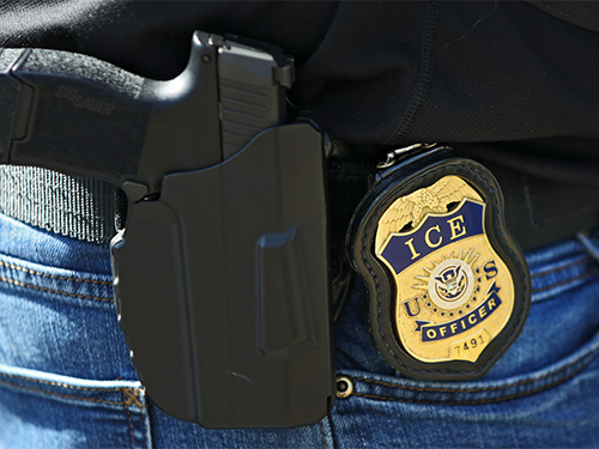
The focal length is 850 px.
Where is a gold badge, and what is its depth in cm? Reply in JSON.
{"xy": [440, 267], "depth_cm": 34.4}
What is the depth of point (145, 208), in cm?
32.6
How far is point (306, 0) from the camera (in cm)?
32.2
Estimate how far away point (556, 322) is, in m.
0.367
